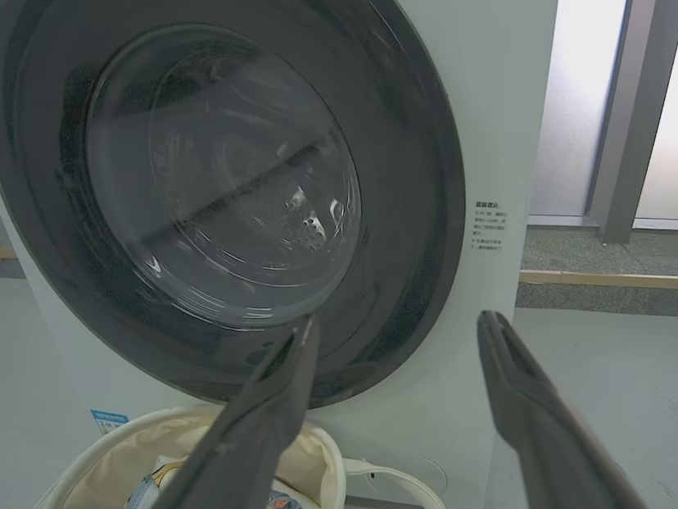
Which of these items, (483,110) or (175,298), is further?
(175,298)

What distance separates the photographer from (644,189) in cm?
113.0

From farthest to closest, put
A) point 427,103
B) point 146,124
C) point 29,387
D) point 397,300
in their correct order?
point 29,387 → point 146,124 → point 397,300 → point 427,103

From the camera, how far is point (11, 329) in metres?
1.19

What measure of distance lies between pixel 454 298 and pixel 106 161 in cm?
39.8

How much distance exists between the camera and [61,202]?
47.8cm

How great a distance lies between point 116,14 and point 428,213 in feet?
1.08

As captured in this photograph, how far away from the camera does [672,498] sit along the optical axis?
0.54 metres

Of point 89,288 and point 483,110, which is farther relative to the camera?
point 89,288

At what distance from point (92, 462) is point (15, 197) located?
0.972 feet

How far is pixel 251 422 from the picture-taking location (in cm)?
7.7

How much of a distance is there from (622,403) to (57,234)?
3.156 feet

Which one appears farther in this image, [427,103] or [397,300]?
[397,300]

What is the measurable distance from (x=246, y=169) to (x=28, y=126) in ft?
0.70

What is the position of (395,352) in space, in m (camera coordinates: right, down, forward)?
(0.056, 0.098, 0.401)

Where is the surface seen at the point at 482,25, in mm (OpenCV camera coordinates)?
(113, -181, 310)

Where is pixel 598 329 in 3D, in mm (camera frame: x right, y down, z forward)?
(676, 195, 966)

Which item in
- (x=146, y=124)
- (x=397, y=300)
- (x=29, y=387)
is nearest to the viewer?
(x=397, y=300)

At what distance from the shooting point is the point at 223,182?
471mm

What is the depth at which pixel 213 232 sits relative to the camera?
0.51 m

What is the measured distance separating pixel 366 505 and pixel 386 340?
34.0 cm

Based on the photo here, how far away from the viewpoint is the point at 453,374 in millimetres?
443

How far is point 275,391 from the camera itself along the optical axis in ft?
0.28
